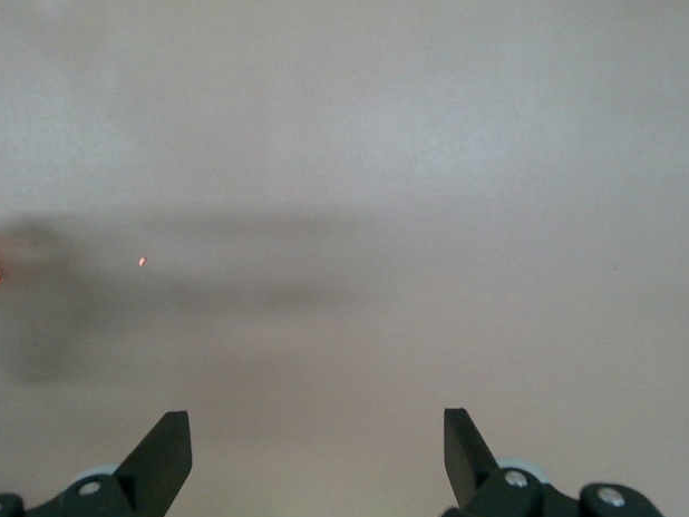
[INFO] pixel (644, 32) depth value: 0.522 m
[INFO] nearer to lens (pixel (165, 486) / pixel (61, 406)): pixel (165, 486)
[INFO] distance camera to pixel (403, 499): 0.650 m
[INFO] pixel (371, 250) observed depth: 0.587 m
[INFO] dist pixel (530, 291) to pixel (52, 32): 0.718 m
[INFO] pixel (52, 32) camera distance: 0.558 m
